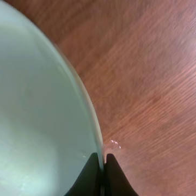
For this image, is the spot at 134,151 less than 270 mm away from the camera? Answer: yes
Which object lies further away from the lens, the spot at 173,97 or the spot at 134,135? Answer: Of the spot at 173,97 and the spot at 134,135, the more distant from the viewpoint is the spot at 134,135.
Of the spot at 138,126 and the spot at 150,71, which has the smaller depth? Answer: In the comparison between the spot at 138,126 and the spot at 150,71, the closer to the camera is the spot at 150,71.
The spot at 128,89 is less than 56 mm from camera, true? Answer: no
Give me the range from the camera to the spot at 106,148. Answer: Relative to the camera, the spot at 106,148 sits at a depth of 172 mm.
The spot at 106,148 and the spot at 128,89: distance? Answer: The vector from the spot at 106,148 to the spot at 128,89 has a length of 67 mm.
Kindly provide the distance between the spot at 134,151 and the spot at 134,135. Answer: The segment joining the spot at 134,151 and the spot at 134,135 has a length of 20 mm.
